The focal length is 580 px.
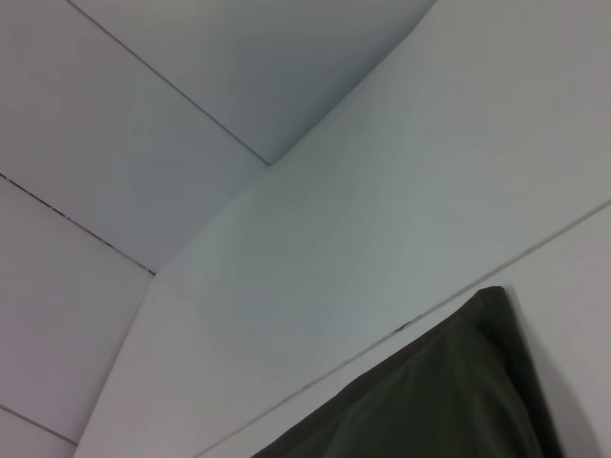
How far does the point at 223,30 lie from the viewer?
35.31 inches

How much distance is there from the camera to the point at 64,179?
3.567 feet

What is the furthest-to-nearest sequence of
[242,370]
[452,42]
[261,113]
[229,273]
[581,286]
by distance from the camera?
[261,113], [229,273], [452,42], [242,370], [581,286]

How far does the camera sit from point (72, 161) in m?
1.060

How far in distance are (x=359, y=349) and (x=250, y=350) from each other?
0.201 meters

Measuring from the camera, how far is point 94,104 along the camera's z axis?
0.986m

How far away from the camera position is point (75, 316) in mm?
1076

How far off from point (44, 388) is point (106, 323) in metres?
0.168

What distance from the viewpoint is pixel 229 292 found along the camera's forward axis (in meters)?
0.818

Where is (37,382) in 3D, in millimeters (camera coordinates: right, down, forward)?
(-457, 253, 976)

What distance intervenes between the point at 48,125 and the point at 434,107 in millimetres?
698

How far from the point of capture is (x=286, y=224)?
0.802m

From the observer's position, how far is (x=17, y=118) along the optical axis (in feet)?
3.305

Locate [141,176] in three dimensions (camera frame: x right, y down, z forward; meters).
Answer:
(-0.314, -0.101, 1.075)

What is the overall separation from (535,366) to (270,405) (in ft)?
0.907

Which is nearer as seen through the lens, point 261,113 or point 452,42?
point 452,42

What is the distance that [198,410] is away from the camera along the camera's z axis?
65.7 cm

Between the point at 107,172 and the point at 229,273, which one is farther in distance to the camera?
the point at 107,172

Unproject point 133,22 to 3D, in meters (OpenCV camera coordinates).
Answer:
(-0.273, -0.320, 0.895)

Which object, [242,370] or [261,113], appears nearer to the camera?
[242,370]

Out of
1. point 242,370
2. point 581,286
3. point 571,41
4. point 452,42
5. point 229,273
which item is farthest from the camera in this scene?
point 229,273

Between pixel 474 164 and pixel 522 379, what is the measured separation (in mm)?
232

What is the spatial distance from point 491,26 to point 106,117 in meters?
0.651
